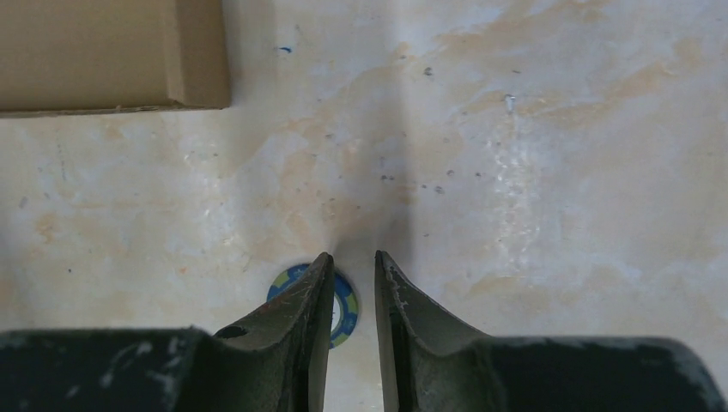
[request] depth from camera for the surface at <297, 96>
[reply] Approximately 141 millimeters
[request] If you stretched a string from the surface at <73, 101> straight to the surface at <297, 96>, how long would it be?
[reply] Approximately 96 millimeters
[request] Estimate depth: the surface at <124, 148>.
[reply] Approximately 155 millimeters
